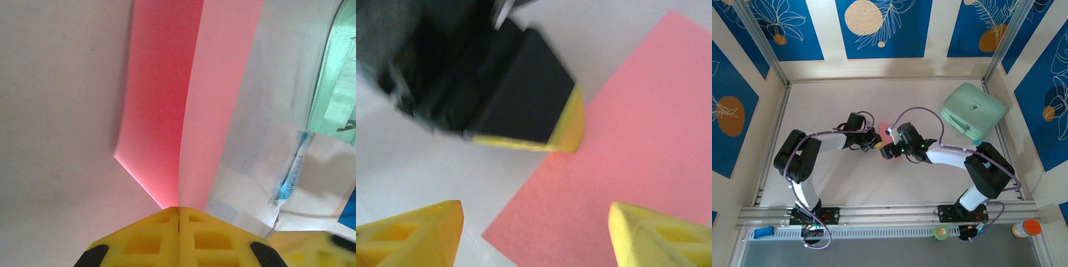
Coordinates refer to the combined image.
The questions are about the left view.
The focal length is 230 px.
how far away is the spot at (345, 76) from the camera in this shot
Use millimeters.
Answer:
332 millimetres
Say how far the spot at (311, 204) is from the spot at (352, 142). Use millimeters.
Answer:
293 millimetres
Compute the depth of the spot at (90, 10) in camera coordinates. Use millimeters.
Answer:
71 millimetres
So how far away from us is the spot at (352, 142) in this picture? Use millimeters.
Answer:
406 millimetres
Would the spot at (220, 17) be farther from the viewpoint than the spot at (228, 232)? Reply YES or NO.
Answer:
YES
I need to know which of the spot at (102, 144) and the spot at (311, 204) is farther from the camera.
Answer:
The spot at (311, 204)
